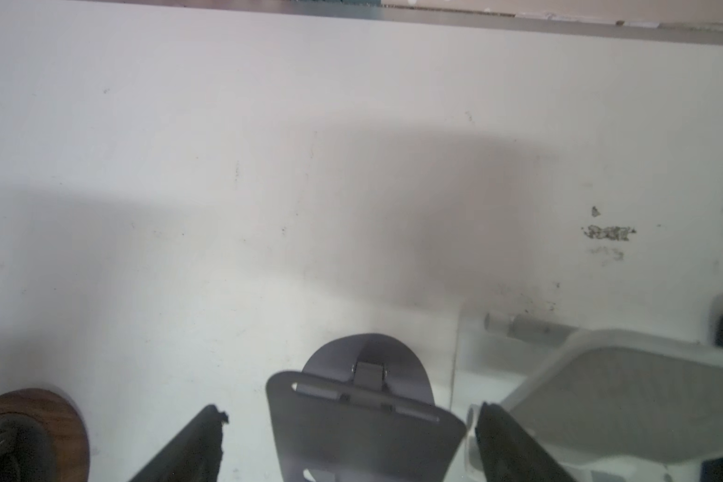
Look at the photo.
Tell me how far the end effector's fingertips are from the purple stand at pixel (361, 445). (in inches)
0.5 inches
